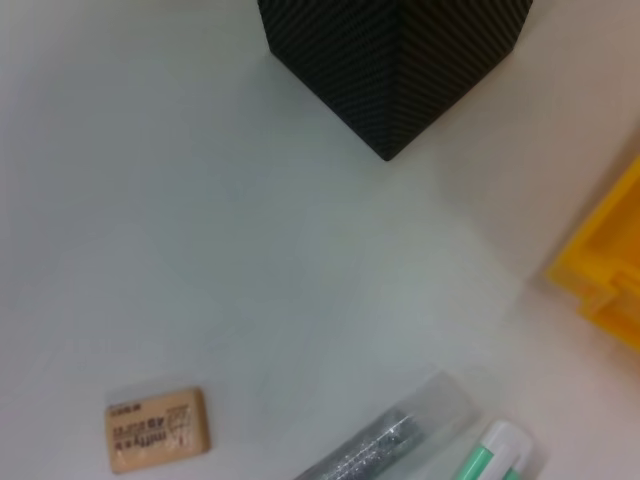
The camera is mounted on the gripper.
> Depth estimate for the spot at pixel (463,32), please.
0.196 metres
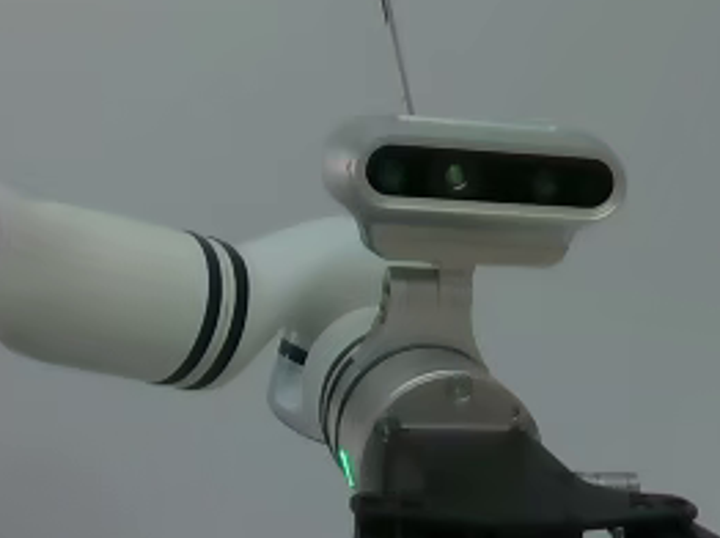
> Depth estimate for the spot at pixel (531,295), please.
0.934 metres
